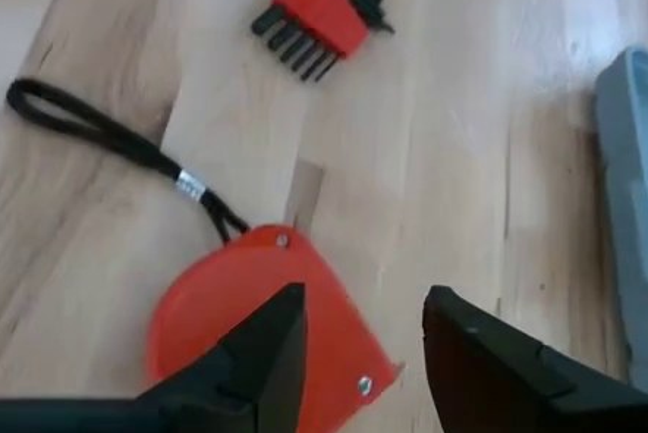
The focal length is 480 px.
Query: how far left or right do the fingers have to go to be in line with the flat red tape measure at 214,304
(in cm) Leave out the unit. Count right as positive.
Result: -3.8
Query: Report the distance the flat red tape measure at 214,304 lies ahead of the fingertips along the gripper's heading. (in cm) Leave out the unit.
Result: 1.0
